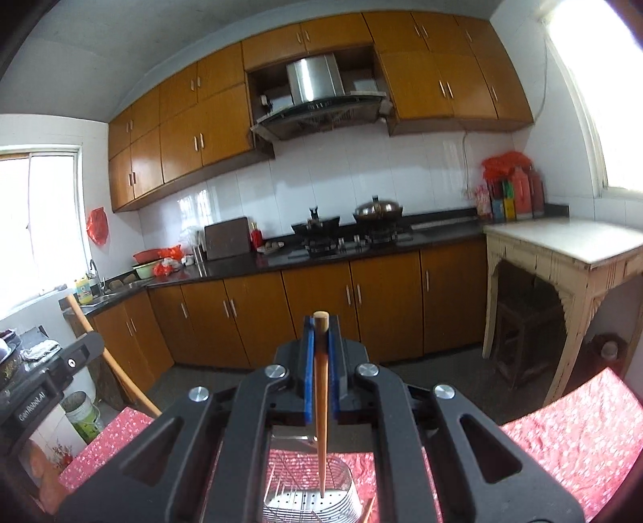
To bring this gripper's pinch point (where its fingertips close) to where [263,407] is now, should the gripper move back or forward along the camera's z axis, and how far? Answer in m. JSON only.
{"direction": "back", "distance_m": 0.069}

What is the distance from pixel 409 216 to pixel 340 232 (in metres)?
0.546

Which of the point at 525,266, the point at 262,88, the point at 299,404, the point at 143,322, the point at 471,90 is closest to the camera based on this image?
the point at 299,404

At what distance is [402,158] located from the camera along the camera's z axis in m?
1.629

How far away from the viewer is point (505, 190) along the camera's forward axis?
1398mm

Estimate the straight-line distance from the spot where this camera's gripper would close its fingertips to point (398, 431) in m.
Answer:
0.082

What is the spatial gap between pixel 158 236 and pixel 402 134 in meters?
2.374

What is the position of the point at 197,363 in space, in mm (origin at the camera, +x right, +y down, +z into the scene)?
(-963, 785, 1640)

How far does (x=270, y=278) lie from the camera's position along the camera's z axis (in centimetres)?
136.2

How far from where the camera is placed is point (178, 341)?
63.47 inches

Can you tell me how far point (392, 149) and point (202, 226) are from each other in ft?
5.517

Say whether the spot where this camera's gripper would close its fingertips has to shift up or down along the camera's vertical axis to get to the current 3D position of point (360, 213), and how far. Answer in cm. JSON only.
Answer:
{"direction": "up", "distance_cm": 32.6}

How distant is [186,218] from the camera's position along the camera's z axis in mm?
1995

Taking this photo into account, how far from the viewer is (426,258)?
1.216 m

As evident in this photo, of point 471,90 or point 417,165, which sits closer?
point 471,90

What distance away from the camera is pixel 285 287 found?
1362 mm

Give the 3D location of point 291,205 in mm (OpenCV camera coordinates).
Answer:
(-222, -430, 1827)

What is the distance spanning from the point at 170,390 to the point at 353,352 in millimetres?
1883

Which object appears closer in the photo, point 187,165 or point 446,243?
point 446,243

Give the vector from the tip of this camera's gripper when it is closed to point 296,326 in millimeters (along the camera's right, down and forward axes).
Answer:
(-143, 339, 1283)

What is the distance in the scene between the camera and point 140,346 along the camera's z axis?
136.5 cm

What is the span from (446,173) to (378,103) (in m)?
0.757

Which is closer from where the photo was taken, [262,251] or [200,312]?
[200,312]

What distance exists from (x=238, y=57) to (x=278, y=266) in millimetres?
1536

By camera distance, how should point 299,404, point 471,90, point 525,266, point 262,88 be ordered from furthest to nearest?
point 262,88, point 471,90, point 525,266, point 299,404

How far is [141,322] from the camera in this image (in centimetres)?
142.5

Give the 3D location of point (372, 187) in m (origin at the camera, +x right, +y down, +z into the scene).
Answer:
(0.375, -0.541, 1.711)
